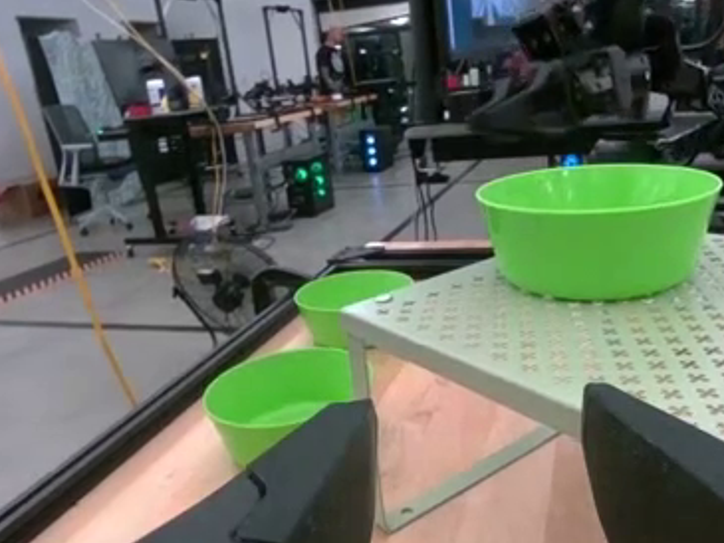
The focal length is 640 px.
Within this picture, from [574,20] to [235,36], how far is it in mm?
5041

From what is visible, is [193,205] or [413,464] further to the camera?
[193,205]

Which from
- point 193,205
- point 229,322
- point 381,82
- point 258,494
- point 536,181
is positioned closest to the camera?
point 258,494

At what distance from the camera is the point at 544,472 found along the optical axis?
0.38 metres

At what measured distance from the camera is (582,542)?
319mm

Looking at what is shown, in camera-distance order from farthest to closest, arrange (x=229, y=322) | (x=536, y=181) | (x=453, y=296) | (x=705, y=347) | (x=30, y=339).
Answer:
(x=30, y=339) > (x=229, y=322) > (x=536, y=181) > (x=453, y=296) > (x=705, y=347)

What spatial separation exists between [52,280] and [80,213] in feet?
4.37

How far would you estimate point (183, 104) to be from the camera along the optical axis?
3.99 m

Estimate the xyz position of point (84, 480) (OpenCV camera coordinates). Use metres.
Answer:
(-0.181, 0.138, 0.430)

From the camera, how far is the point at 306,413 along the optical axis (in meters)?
0.49

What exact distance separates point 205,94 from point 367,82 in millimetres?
1492

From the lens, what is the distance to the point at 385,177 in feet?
18.46

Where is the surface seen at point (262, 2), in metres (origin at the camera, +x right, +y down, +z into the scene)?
(-0.781, -2.151, 5.295)

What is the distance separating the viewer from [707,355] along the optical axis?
22.1 centimetres

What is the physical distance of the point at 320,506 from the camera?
0.07 m

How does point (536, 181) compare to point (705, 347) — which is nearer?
point (705, 347)

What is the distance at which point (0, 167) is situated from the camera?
5.55m

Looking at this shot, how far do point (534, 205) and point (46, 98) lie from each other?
558.4 centimetres

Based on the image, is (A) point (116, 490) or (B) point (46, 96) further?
(B) point (46, 96)

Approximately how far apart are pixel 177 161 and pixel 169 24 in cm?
117.6

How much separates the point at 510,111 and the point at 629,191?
0.871 ft

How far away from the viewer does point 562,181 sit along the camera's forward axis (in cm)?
37.7

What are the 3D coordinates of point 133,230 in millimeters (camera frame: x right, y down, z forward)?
(-1666, -294, 4883)
